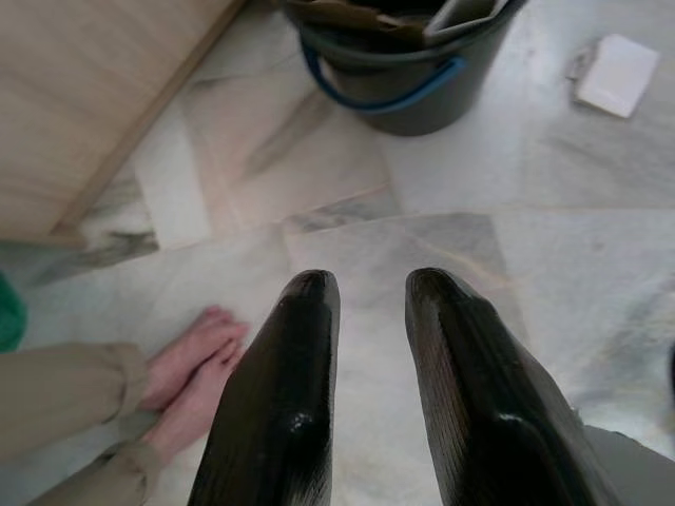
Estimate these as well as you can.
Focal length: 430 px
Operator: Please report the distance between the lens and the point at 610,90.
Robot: approximately 62.9 cm
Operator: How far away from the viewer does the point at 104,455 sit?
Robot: approximately 61.7 cm
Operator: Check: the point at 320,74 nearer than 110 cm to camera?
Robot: yep
